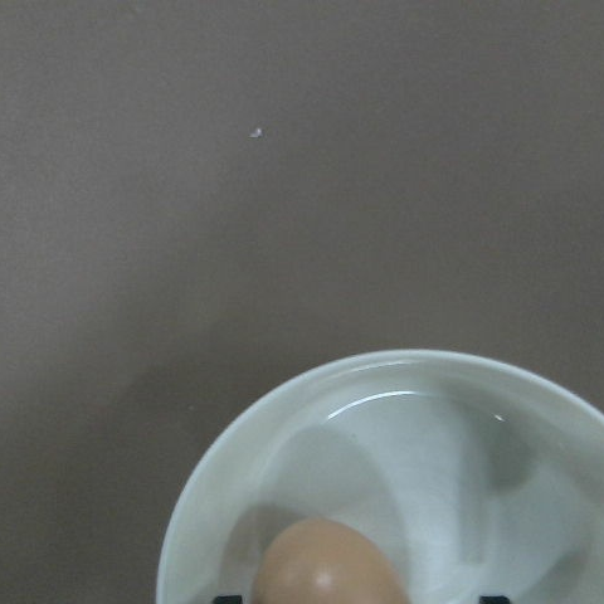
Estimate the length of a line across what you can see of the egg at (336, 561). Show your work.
Physical size: about 3.5 cm
Edge pixels: (261, 561), (390, 561)
Size in pixels = 390 - 261 = 129 px
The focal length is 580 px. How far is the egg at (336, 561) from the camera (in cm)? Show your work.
Depth = focal length * physical size / size in pixels = 580 * 3.5 / 129 = 15.7 cm
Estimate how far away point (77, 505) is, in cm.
18.3
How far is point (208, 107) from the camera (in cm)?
17.5
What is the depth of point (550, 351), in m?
0.167
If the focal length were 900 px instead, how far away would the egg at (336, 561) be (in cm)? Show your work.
Depth = focal length * physical size / size in pixels = 900 * 3.5 / 129 = 24.4 cm
